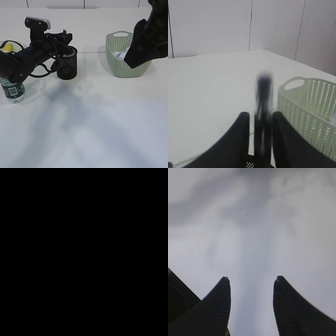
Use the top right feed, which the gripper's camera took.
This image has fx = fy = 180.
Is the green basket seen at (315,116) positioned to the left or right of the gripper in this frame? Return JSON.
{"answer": "right"}
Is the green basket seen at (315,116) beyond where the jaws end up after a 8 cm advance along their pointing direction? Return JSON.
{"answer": true}
